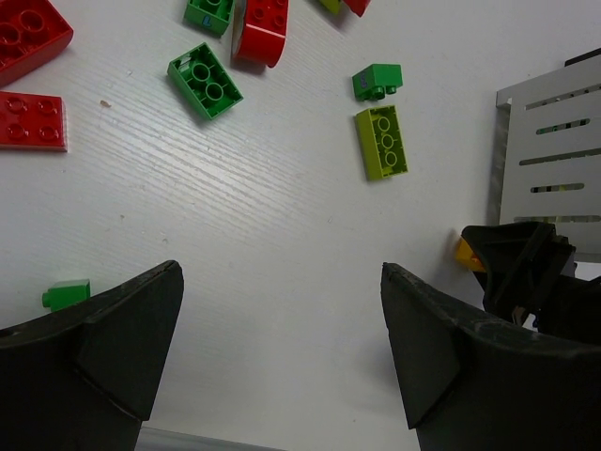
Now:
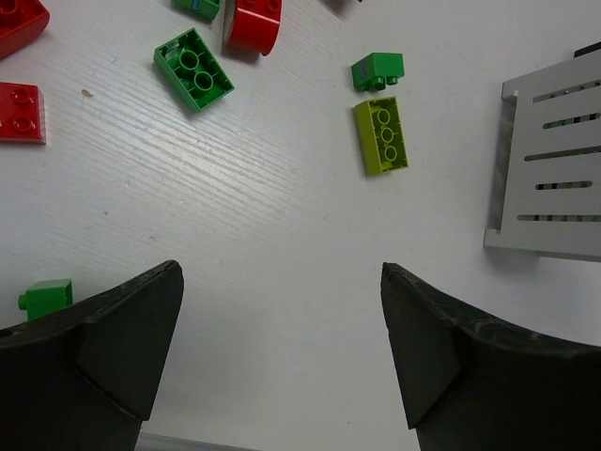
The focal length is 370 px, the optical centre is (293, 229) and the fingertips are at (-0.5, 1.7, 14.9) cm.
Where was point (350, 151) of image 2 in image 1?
[352, 157]
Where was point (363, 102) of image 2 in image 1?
[364, 111]
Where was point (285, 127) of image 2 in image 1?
[290, 134]
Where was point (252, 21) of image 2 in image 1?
[259, 35]
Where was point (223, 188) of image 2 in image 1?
[232, 192]
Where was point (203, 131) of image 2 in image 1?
[213, 138]
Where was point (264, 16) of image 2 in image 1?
[271, 31]
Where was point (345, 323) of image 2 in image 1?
[347, 324]
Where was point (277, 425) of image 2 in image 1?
[282, 424]
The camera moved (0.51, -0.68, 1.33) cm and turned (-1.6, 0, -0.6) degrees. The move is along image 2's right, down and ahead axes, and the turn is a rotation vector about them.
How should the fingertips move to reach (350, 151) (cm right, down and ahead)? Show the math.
Same point in image 1: (352, 157)
Lens distortion: small
Without the rotation = (352, 157) rotated by (1.6, 0, 0.6) degrees = (353, 147)
Parallax in y = 147 - 151 = -4 px, too small to triangulate
Depth by eye ≈ 33.1 cm
Right of the camera = (x - centre x) · depth / focal length = (350 - 293) · 33.1 / 370 = 5.1 cm
Down from the camera = (y - centre y) · depth / focal length = (151 - 229) · 33.1 / 370 = -7.0 cm
Offset = (right, down, depth) - fingertips = (5.1, -7.0, 33.1) - (-0.5, 1.7, 14.9) = (5.6, -8.7, 18.2) cm
Between the fingers? no
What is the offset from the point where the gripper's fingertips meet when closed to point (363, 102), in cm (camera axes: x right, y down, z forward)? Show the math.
Same point in image 1: (364, 111)
Lens distortion: small
Without the rotation = (364, 111) rotated by (1.6, 0, 0.6) degrees = (366, 100)
Parallax in x = 366 - 363 = 3 px, too small to triangulate
Depth by eye ≈ 31.4 cm
Right of the camera = (x - centre x) · depth / focal length = (363 - 293) · 31.4 / 370 = 5.9 cm
Down from the camera = (y - centre y) · depth / focal length = (102 - 229) · 31.4 / 370 = -10.8 cm
Offset = (right, down, depth) - fingertips = (5.9, -10.8, 31.4) - (-0.5, 1.7, 14.9) = (6.4, -12.5, 16.5) cm
Between the fingers? no
